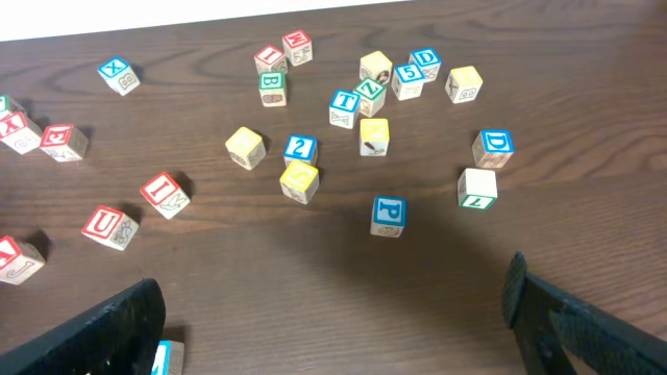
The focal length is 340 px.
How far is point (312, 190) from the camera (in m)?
0.354
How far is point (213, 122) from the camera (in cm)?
41.5
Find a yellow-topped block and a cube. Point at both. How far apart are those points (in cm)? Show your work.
Yellow-topped block: at (299, 175), depth ≈ 34.1 cm
Cube: at (22, 260), depth ≈ 30.7 cm
Difference across the image ≈ 26.3 cm
Depth difference = 34.1 - 30.7 = 3.4 cm
Straight-line distance = √(difference across the image² + depth difference²) = √(26.3² + 3.4²) = 26.5 cm
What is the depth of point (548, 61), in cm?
46.1
